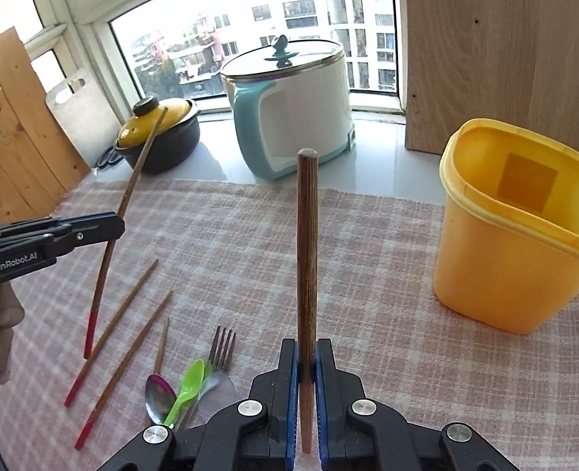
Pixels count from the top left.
(1) Say the depth of the spot at pixel (109, 209). (in centimetres) Roughly is fine. Digits only.
Solution: 48
(2) Range to the spot at pixel (137, 51)? (in centimetres) Roughly is fine. Digits only.
Solution: 60
(3) In this photo, does the spot at pixel (328, 6) lie less than 60 centimetres from the point the shot was taken from? (yes/no)
Solution: Yes
